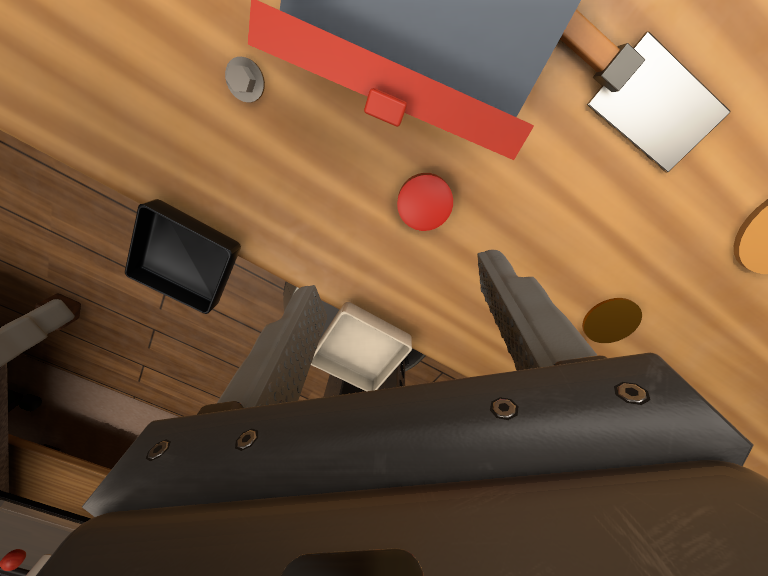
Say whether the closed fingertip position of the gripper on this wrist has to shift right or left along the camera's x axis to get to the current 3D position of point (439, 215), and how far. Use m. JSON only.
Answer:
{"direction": "right", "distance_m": 0.046}

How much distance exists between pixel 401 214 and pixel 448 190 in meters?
0.048

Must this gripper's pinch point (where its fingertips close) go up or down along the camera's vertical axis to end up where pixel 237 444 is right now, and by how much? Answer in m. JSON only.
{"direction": "down", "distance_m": 0.032}

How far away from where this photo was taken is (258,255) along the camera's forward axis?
1.127ft

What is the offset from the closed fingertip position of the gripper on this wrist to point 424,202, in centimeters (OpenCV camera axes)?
(3.1, -7.8, 13.7)

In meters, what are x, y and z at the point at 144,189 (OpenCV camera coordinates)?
(-0.241, -0.099, 0.315)

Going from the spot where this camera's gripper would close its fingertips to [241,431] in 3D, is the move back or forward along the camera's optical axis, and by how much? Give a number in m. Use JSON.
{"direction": "back", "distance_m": 0.087}

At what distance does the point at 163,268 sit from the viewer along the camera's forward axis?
35.5cm

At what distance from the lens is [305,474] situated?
5.4 cm

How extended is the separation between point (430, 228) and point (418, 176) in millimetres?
50

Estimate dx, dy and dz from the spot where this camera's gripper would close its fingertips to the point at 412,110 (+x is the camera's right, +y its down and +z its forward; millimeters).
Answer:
(12, -112, 45)

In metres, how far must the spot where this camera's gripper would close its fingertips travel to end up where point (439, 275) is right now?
0.198

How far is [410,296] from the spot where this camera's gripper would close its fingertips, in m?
0.206

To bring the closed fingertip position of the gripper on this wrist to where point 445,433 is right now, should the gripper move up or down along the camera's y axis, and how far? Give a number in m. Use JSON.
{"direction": "down", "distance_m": 0.026}

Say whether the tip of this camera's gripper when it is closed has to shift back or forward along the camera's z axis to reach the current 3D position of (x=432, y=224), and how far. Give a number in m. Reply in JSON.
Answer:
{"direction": "forward", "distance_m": 0.147}

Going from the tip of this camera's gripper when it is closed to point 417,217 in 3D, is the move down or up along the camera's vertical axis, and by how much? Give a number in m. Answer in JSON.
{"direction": "up", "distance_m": 0.066}

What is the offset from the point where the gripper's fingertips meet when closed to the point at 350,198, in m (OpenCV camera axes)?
(-0.039, -0.087, 0.155)

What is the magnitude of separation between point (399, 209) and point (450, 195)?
0.158 ft

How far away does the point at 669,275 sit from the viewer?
327 mm

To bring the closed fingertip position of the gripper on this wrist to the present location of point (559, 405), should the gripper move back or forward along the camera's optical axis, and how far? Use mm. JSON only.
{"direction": "back", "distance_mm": 99}
